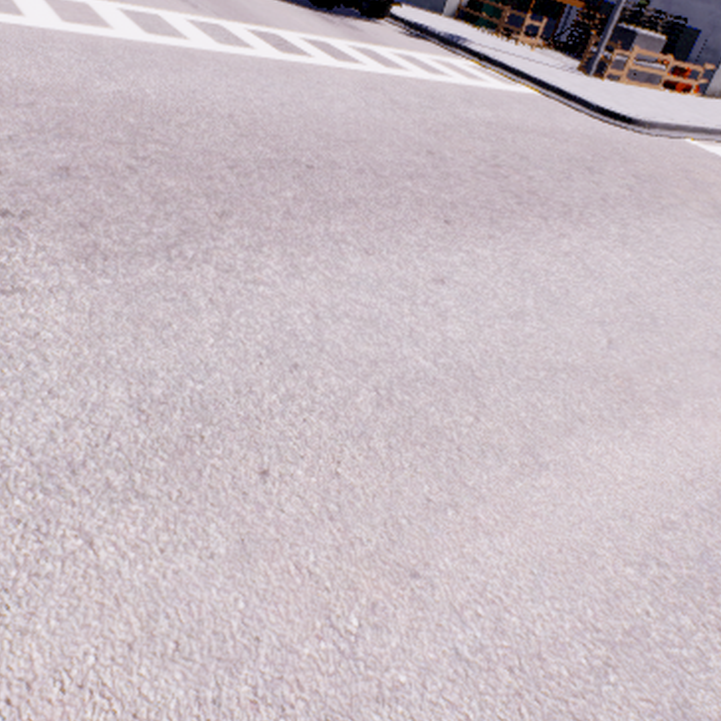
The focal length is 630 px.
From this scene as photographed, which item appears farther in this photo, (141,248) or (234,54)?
(234,54)

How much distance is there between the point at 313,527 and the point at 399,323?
85.4 inches

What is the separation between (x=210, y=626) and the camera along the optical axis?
2881 mm

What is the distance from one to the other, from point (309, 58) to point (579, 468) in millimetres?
10965

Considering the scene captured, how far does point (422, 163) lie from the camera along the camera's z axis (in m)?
8.73

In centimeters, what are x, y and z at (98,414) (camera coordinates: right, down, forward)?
(-145, 27, 357)

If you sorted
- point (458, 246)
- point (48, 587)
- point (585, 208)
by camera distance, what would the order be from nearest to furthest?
point (48, 587) → point (458, 246) → point (585, 208)

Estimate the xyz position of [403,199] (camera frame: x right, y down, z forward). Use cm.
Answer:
(51, -197, 740)

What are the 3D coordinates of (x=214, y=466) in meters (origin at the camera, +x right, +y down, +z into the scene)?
(-0.78, 0.54, 3.53)

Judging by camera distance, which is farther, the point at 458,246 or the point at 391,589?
the point at 458,246

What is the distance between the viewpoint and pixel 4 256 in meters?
4.41

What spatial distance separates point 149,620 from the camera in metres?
2.82

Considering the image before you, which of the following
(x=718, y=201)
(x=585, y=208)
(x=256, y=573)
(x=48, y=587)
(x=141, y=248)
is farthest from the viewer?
(x=718, y=201)

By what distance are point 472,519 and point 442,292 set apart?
2.55 metres

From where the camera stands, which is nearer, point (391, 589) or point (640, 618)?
point (391, 589)

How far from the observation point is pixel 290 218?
242 inches

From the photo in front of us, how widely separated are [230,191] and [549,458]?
13.1 feet

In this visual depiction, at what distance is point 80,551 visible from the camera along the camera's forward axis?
2.96 meters

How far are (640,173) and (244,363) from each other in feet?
34.4

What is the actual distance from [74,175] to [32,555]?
395 centimetres

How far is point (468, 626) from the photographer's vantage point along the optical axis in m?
3.24

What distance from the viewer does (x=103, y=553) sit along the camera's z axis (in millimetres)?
2982

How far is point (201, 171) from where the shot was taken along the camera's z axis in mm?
6461
